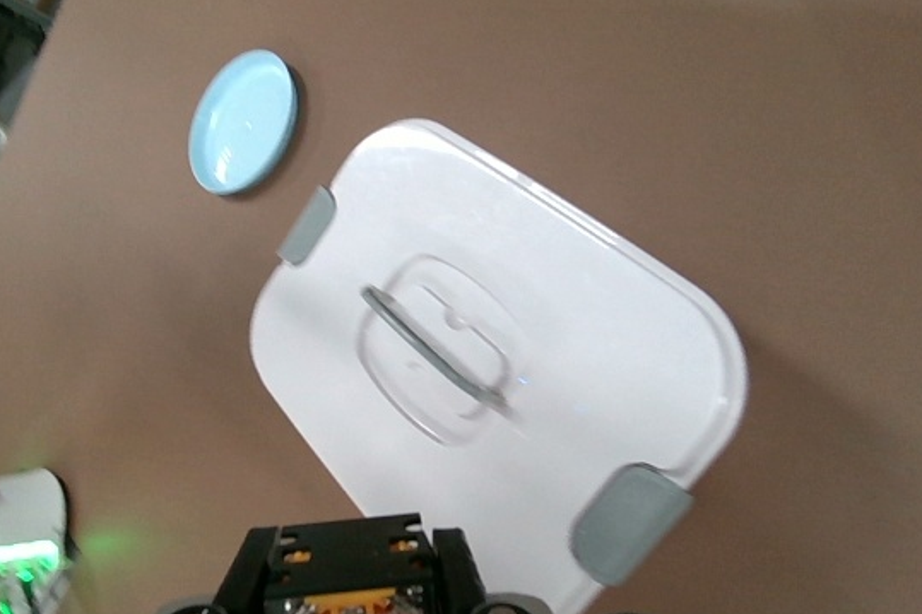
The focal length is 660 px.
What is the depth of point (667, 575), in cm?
46.7
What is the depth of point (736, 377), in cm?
33.1
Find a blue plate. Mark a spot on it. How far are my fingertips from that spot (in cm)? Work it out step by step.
Where the fingertips would meet: pixel (357, 561), depth ~ 16.4 cm
Blue plate: pixel (243, 125), depth ~ 83.0 cm
Ahead = object depth - fingertip depth = 83.0 - 16.4 = 66.6 cm
Right of the fingertips ~ -18.7 cm
Down from the fingertips ~ -30.5 cm
Total distance = sqrt(ahead**2 + right**2 + down**2) = sqrt(66.6**2 + (-18.7)**2 + (-30.5)**2) = 75.6 cm
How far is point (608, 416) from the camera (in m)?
0.359
